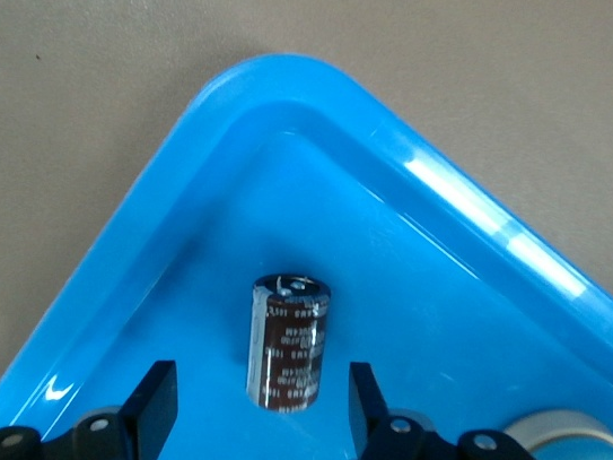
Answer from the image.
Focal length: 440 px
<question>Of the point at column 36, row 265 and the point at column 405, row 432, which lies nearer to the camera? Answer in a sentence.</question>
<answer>The closer one is the point at column 405, row 432.</answer>
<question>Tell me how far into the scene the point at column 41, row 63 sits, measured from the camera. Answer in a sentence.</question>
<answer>The camera is 162 mm from the point at column 41, row 63.</answer>
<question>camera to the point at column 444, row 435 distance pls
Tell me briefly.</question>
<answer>205 mm from the camera.</answer>
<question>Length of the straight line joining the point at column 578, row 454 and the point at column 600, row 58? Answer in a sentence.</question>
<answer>They're about 161 mm apart.</answer>
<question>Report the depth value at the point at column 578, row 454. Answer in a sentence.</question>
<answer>The point at column 578, row 454 sits about 187 mm away.</answer>
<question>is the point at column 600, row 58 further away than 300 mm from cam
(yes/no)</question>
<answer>no</answer>
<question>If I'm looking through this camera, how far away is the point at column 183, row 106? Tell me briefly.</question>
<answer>Roughly 168 mm.</answer>
